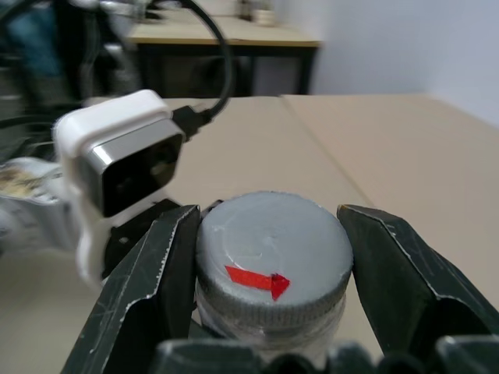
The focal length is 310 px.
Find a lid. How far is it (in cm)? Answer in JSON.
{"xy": [271, 253], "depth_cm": 8.3}
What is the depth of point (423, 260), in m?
0.064
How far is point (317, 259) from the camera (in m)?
0.083
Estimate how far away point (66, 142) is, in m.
0.119
